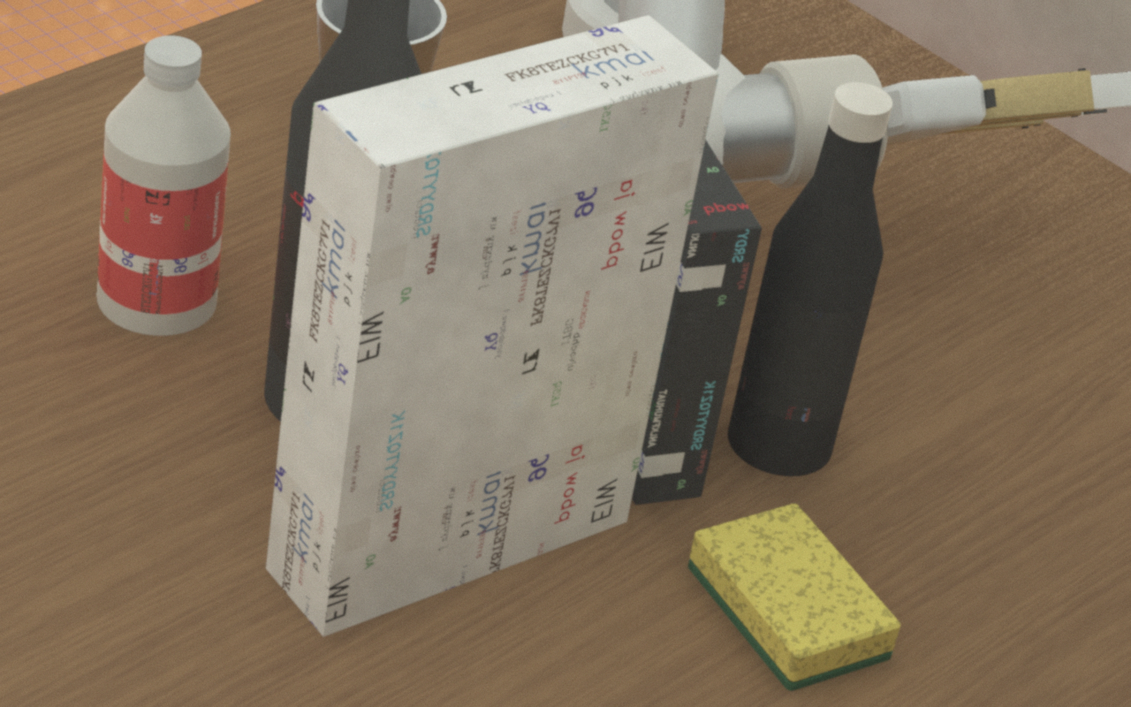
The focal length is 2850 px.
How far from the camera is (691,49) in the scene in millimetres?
1621

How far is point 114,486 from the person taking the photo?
4.893 feet

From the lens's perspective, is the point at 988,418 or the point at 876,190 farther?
the point at 876,190

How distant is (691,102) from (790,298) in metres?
0.189

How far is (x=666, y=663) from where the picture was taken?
4.742 ft

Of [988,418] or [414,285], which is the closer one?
[414,285]

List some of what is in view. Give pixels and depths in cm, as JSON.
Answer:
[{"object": "bottle", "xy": [163, 197], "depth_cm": 153.6}]

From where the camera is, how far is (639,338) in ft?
4.711

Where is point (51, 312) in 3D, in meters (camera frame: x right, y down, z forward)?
(-0.289, -0.023, 1.598)

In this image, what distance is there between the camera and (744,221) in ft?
4.725

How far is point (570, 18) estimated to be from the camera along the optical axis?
6.168ft

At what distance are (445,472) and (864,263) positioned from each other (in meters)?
0.257

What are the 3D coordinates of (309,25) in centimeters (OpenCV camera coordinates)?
(-16.8, -21.6, 187.1)

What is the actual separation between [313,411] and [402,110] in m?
0.166

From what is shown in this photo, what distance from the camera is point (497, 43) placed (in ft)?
6.188

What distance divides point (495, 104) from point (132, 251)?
337mm

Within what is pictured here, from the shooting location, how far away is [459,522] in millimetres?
1436

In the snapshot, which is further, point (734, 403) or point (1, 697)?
point (734, 403)
